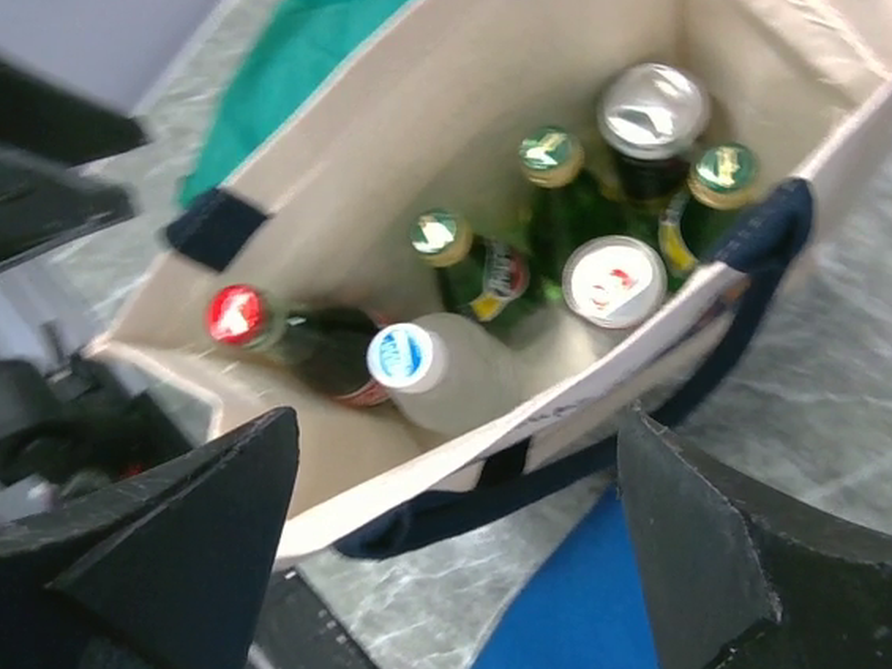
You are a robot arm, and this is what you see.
Sweeping across the image from its right edge, which of the green bottle at (x=570, y=210) or the dark bottle at (x=322, y=344) would the gripper draw level with first?
Options: the green bottle | the dark bottle

the green bottle

If a sideways scanning beam hits the green bottle at (x=570, y=210) after the dark bottle at (x=322, y=344), is it travelling toward the left or right?
Options: right | left

right

